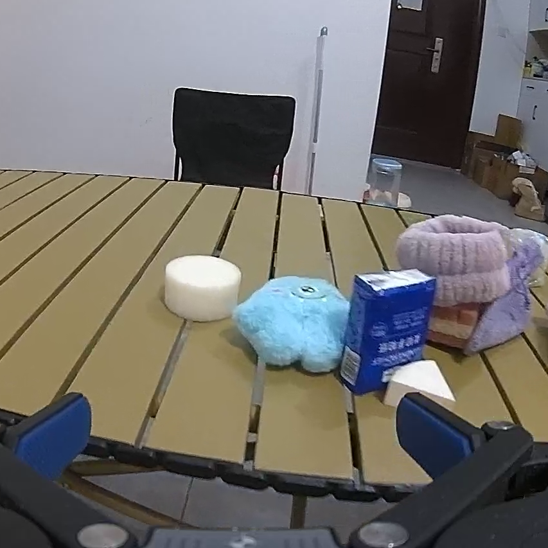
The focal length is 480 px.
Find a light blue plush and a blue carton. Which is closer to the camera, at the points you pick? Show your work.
Light blue plush: at (290, 323), depth ≈ 31.6 cm
Blue carton: at (386, 329), depth ≈ 28.3 cm
Compare the depths: 28.3 < 31.6
Closer: blue carton
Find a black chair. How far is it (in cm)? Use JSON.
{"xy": [233, 137], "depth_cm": 137.1}
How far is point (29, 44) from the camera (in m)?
1.74
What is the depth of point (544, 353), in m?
0.36
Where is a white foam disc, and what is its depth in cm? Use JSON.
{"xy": [203, 286], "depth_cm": 35.9}
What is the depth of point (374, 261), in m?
0.51
